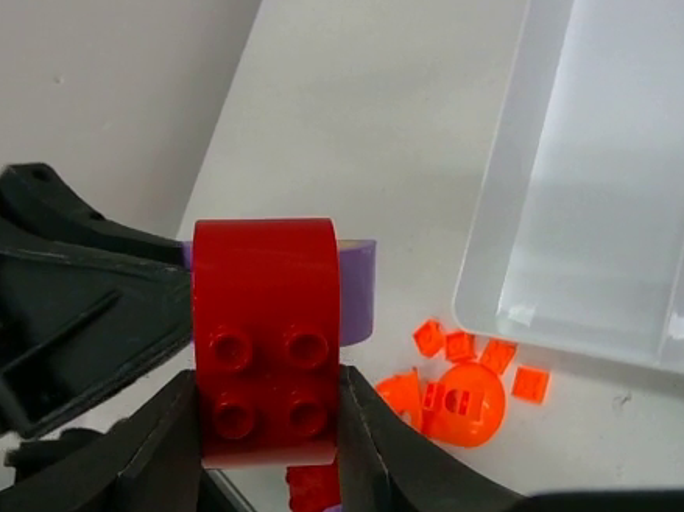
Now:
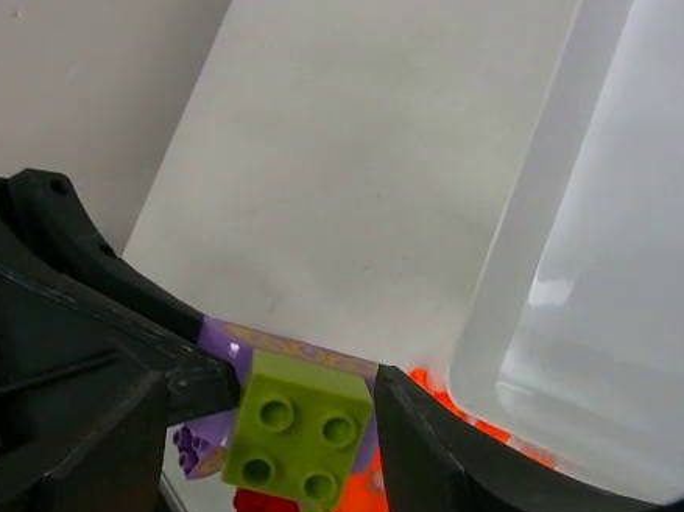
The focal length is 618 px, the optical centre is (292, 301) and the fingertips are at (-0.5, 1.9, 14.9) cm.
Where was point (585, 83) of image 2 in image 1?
[540, 69]
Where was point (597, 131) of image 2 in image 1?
[554, 107]
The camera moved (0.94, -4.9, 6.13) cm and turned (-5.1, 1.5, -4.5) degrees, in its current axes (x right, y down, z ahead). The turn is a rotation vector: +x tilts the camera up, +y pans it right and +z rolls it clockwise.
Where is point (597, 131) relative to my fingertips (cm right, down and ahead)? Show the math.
Same point in image 1: (554, 107)
Lens distortion: small
Without the rotation = (554, 107) rotated by (5.1, -1.5, 4.5) degrees = (560, 69)
Shift in y = 69 - 131 = -62 px
Pixels from centre = 69 - 301 = -232 px
Depth = (focal length * move down - pixels from centre * move ahead) / shift = (618 * (-4.9) - (-232) * 6.13) / (-62) = (-3028.2 - (-1422.16)) / (-62) = -1606.04 / (-62) = 25.9 cm
Right of the camera: about 12.9 cm
Down from the camera: about -7.2 cm
From the fingertips = (right, down, depth) - fingertips = (12.9, -7.2, 25.9) - (-0.5, 1.9, 14.9) = (13.4, -9.1, 11.0) cm
Between the fingers? no
